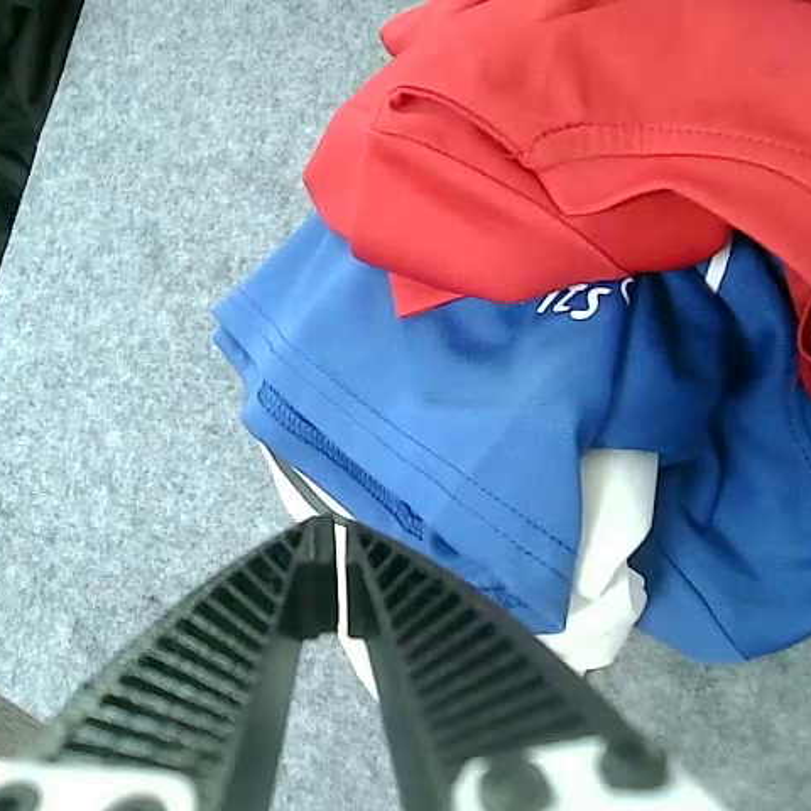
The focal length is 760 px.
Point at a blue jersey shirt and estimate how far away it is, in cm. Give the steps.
Pixel: (448, 421)
Endpoints: (560, 627), (576, 286)
Size in pixels = √((576 − 560)² + (627 − 286)²) = 341 px
Actual size ≈ 10.0 cm
Distance from the camera = focal length × actual size / size in pixels = 760 × 10.0 / 341 = 22.3 cm
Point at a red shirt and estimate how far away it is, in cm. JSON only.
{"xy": [539, 147], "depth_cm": 20.2}
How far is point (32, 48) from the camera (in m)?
0.415
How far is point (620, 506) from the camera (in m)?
0.204
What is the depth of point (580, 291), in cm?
23.1
